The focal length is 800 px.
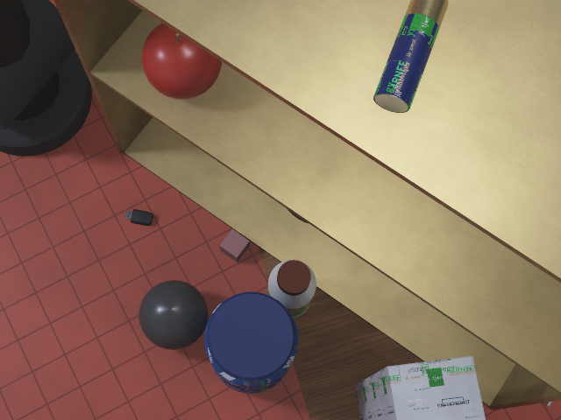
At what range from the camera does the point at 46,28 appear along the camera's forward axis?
2.379ft

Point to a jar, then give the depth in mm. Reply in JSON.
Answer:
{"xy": [251, 341], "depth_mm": 667}

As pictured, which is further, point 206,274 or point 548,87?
point 206,274

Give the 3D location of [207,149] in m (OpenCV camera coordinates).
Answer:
(-0.059, -0.049, 0.644)

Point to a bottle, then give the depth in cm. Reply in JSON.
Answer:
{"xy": [293, 286], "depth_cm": 70.8}

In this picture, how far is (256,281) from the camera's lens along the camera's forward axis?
2.665 ft

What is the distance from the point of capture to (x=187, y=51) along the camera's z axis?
60.4 cm

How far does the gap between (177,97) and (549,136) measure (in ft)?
0.967

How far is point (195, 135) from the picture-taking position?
0.647 metres

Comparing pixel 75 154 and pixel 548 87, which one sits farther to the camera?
pixel 75 154

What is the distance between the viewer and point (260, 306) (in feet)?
2.218

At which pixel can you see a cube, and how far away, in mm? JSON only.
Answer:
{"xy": [234, 245], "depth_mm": 800}

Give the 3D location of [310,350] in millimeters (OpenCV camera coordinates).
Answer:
(30, 140, 794)

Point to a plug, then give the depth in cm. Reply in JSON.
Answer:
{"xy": [139, 217], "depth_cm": 81.8}

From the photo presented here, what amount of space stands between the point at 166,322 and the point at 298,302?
123 millimetres

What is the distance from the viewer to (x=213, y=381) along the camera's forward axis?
78.2 centimetres

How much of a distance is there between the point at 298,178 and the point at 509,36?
0.221 meters

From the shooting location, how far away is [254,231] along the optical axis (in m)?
0.821

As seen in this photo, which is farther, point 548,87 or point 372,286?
point 372,286

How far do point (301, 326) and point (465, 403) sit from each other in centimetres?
23.8

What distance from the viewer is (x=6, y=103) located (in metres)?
0.722
